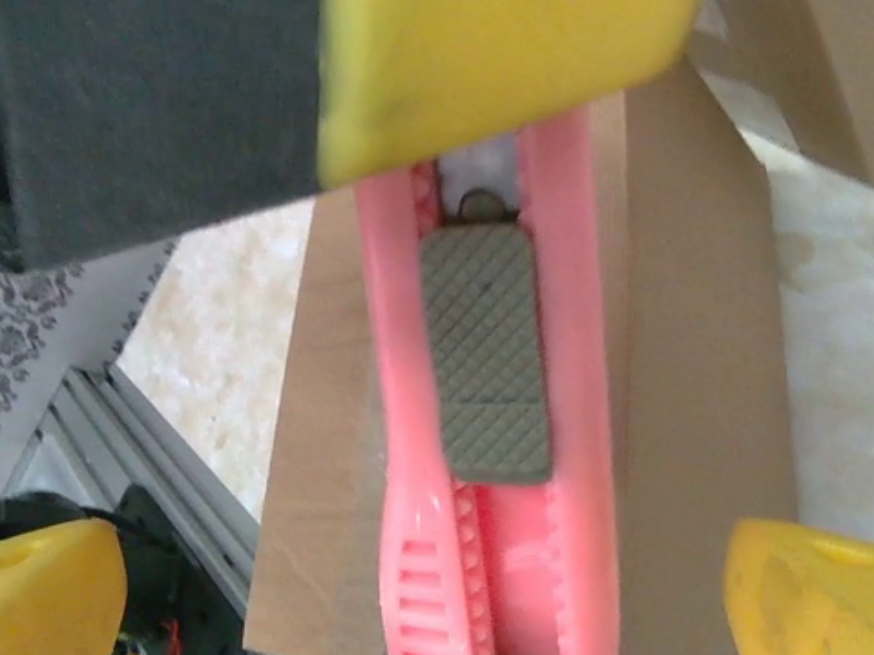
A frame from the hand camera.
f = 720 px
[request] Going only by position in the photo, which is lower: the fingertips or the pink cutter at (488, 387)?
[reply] The fingertips.
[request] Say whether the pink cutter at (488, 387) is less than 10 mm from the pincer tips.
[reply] No.
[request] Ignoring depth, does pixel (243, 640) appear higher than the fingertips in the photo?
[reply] No.
